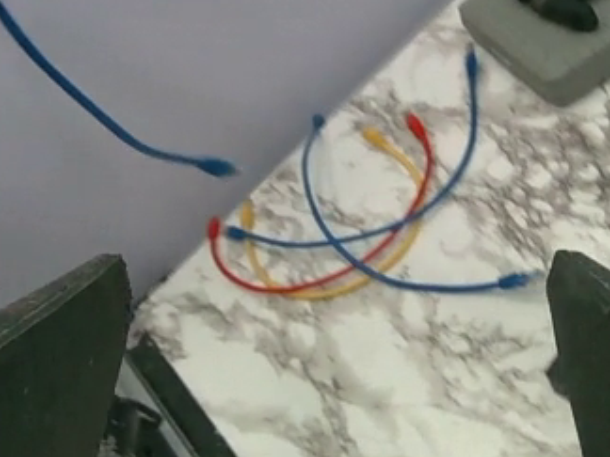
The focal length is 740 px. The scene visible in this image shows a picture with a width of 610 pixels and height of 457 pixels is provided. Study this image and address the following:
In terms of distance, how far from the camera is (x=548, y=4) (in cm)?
68.8

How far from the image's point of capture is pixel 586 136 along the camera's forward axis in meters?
0.66

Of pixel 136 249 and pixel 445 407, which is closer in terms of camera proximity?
pixel 445 407

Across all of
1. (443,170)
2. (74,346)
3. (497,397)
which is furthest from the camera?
(443,170)

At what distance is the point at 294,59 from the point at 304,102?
56mm

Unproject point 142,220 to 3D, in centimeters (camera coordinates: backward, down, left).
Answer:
(-85.3, -1.0, 18.2)

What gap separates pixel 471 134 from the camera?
73.5 cm

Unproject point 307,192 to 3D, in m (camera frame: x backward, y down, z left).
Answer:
(-0.814, -0.040, -0.004)

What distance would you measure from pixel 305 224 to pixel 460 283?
205mm

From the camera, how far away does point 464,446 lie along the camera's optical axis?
0.55m

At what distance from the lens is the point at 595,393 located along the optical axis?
116mm

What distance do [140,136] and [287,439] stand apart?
0.36 m

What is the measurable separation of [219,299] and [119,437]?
9.34 inches

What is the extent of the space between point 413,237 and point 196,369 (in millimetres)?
246

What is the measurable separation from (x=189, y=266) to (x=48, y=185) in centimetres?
17.2

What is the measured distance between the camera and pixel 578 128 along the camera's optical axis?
0.67 m

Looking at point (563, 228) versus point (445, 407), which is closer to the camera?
point (445, 407)

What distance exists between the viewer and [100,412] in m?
0.14

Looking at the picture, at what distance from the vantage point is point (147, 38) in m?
0.77

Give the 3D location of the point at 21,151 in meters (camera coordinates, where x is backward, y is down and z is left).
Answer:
(-0.754, -0.078, 0.280)

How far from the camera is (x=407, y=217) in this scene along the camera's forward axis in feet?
2.31

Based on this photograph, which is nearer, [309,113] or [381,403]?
[381,403]

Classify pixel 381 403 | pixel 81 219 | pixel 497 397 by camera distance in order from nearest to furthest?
pixel 497 397 → pixel 381 403 → pixel 81 219
